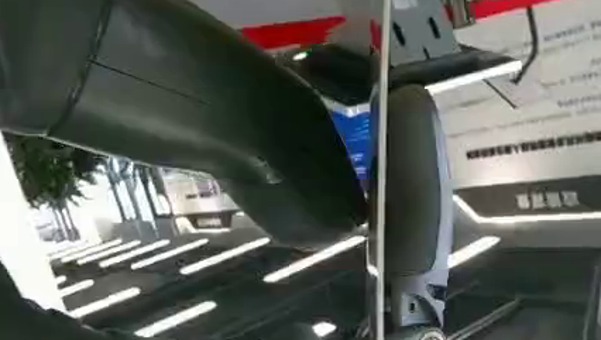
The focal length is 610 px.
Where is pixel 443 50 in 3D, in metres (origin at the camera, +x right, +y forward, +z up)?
(0.302, 1.275, 0.249)

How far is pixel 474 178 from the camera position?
6587mm

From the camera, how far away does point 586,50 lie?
5.341 meters

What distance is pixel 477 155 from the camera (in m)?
6.506

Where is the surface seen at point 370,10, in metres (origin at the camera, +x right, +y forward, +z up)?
(0.142, 1.226, 0.311)

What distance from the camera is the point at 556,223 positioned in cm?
594.1

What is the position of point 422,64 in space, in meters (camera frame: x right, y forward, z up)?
(0.249, 1.237, 0.212)

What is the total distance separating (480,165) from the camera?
648.7cm

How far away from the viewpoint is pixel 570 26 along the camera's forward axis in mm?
5405

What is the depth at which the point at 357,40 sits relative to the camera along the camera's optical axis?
1272mm

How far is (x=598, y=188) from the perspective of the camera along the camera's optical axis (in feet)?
18.063

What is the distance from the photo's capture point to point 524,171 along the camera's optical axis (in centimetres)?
609.7

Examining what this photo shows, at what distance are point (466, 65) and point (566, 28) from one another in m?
4.768
